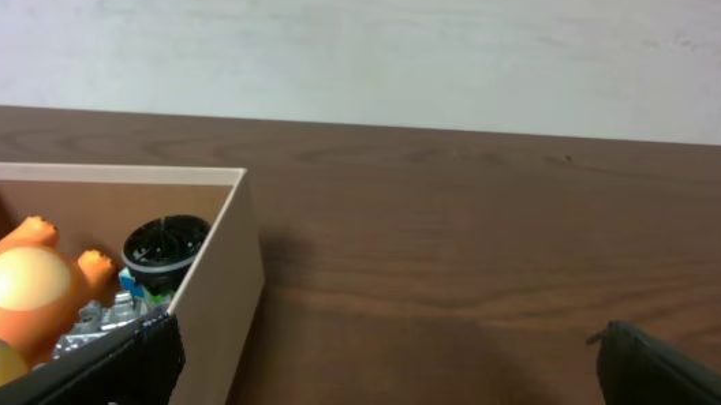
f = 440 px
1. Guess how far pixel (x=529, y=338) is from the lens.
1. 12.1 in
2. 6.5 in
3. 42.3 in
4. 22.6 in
1
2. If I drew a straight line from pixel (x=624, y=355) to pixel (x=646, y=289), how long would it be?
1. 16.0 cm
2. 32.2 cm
2
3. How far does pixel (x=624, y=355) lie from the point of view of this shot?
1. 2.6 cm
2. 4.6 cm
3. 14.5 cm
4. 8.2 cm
4
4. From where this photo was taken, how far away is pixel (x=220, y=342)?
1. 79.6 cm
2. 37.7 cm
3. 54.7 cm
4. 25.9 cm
4
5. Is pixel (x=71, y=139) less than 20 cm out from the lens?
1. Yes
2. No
2
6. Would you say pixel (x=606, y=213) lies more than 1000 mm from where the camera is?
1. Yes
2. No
2
